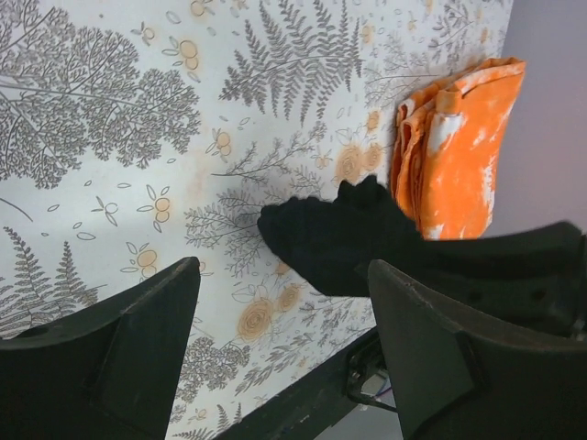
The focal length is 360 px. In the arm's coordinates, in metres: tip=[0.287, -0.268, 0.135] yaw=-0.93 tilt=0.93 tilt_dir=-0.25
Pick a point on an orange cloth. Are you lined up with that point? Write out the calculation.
Orange cloth: at (451, 124)
Spot straight below the gripper: (150, 207)
Gap right in the picture ≈ 0.292 m
Gap up in the picture ≈ 0.039 m
Picture right, in the arm's axes = (cos(yaw), sin(yaw)) = (cos(-0.93), sin(-0.93)) = (0.598, -0.802)
Picture up, in the arm's axes = (-sin(yaw), cos(yaw)) = (0.802, 0.598)
Move = gap right × picture right + gap up × picture up = 0.292 × (0.598, -0.802) + 0.039 × (0.802, 0.598) = (0.206, -0.211) m
Target = tip + move = (0.287, -0.268) + (0.206, -0.211) = (0.493, -0.479) m
Distance to move = √(0.206² + (-0.211)²) = 0.295 m
Lined up (within 0.02 m)? 0.295 ≥ 0.02, so no
